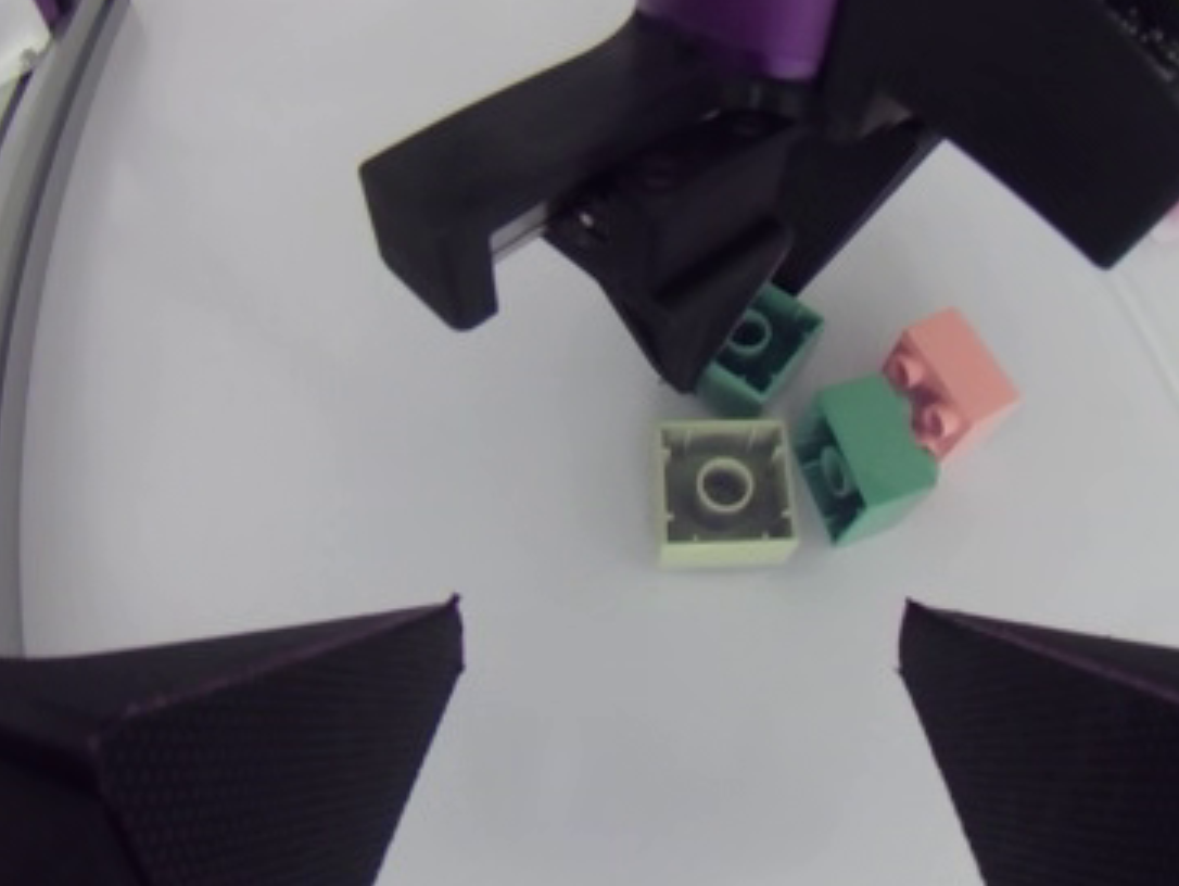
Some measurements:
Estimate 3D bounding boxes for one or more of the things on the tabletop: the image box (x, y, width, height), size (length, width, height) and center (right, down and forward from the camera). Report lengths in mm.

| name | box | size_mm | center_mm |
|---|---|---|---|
| green toy brick | [651, 420, 147, 147] | [34, 32, 22] | [32, 15, 179] |

